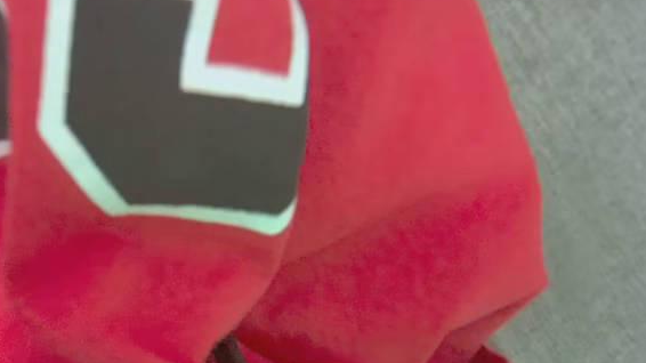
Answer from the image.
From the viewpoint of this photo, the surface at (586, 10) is 0.140 m away.
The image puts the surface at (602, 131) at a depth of 0.145 m.
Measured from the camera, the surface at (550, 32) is 0.137 m away.
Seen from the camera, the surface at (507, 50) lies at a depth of 0.134 m.
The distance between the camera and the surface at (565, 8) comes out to 0.138 m.
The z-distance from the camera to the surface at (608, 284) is 0.151 m.
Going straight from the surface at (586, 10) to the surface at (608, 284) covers 0.063 m.
